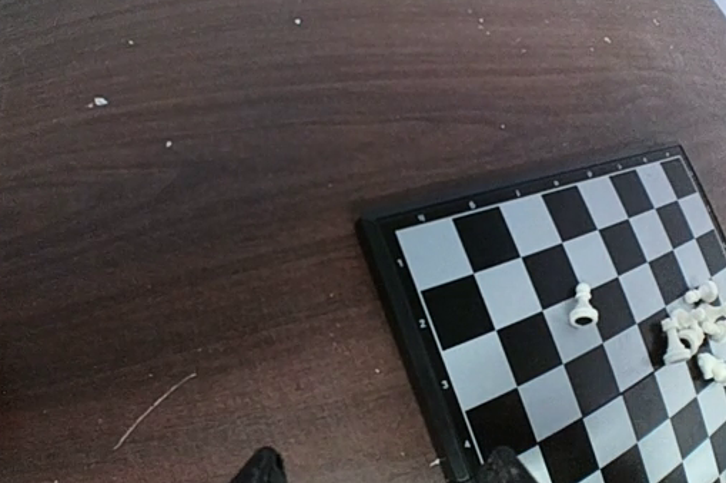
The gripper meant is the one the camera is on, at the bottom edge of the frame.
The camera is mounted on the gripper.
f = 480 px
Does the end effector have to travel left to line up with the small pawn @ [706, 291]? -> no
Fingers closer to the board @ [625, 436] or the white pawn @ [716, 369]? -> the board
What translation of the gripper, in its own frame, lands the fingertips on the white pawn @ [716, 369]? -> 21.8 cm to the right, 10.5 cm down, 13.0 cm forward
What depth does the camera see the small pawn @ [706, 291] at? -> 27.2 cm
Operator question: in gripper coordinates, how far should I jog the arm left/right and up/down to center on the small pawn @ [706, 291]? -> 21.8 cm to the right, 6.8 cm down
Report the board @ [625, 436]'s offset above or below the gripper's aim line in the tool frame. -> 11.9 cm down
